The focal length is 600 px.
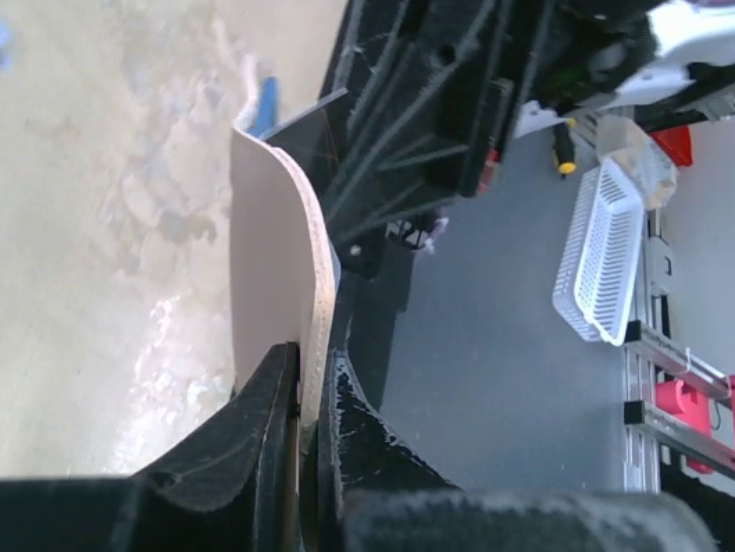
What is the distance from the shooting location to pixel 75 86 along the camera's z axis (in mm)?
426

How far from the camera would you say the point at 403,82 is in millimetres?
210

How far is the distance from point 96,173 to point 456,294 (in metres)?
0.368

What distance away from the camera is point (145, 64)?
0.468m

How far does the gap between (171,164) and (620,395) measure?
24.79 inches

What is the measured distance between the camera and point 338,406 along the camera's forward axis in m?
0.101

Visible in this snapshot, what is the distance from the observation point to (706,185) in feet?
9.110

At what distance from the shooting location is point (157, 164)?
17.85 inches

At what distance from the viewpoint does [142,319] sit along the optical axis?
417mm

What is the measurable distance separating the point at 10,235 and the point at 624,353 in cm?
74.2

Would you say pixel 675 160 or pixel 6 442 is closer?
pixel 6 442

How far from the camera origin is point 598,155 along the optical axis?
0.895 m

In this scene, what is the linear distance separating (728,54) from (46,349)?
51.3 centimetres

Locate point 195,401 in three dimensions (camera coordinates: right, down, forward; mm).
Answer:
(-125, 90, 428)

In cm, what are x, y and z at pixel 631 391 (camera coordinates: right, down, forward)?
(34.9, 15.3, 80.8)

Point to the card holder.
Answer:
(279, 256)

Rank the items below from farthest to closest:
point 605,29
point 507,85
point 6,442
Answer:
point 6,442, point 605,29, point 507,85

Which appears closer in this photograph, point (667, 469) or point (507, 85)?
point (507, 85)
